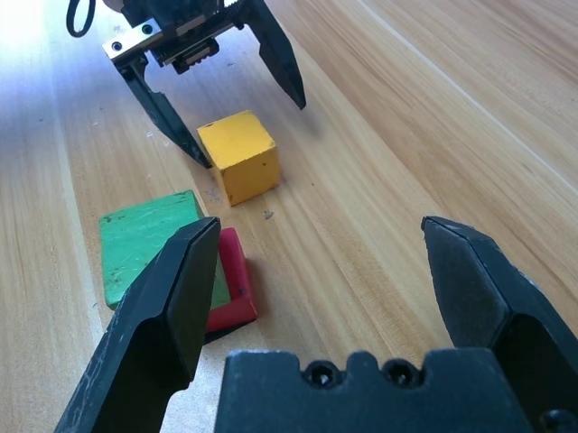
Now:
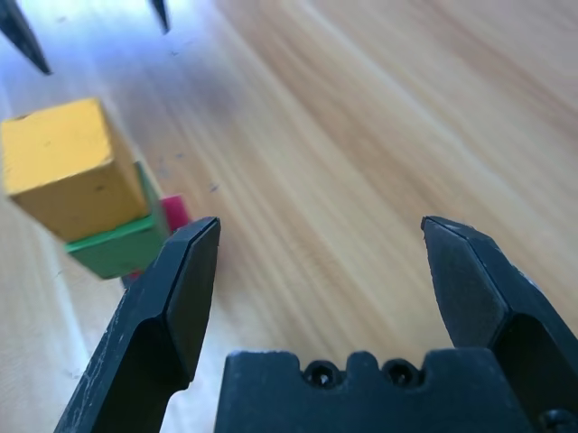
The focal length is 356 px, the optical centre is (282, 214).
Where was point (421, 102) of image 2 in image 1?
[508, 123]
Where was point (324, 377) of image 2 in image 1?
on the gripper
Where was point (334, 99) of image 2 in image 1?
[405, 118]
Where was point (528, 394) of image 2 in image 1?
on the gripper
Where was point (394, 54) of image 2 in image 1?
[473, 68]
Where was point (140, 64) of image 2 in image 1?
[193, 75]
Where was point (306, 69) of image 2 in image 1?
[373, 84]
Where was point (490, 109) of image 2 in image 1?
out of view
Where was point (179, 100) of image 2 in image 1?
hidden
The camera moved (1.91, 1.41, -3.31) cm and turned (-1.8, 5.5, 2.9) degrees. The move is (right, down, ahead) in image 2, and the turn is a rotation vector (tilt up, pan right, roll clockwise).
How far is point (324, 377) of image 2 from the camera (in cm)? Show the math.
Match in image 1: it moves with the camera, so can't triangulate
Estimated depth ≈ 6.2 cm
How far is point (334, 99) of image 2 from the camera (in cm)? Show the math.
Match in image 1: (405, 118)
Lens distortion: small
Corrected for the turn = (405, 118) rotated by (1.8, -5.5, -2.9) degrees = (364, 104)
Disparity in x = 364 - 334 = 30 px
Pixels from centre = 364 - 282 = 82 px
Depth = (focal length × move right - pixels from centre × move ahead) / disparity = (356 × 1.91 - 82 × (-3.31)) / 30 = (679.96 - (-271.42)) / 30 = 951.38 / 30 = 31.7 cm
